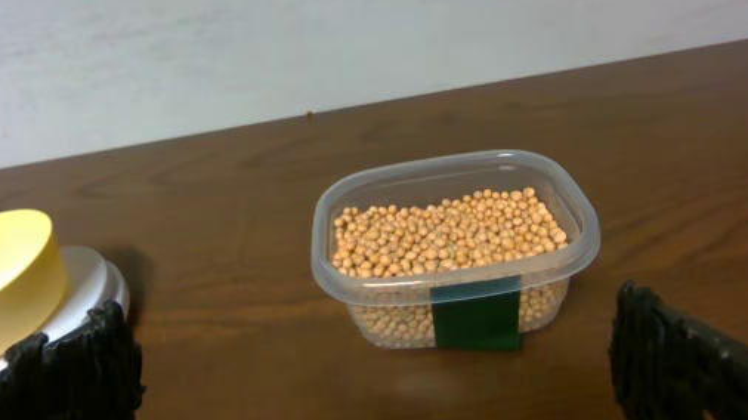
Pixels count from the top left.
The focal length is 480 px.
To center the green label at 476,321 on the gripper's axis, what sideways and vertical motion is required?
Right 6.2 centimetres; down 10.9 centimetres
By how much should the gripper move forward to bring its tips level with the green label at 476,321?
About 13.3 centimetres
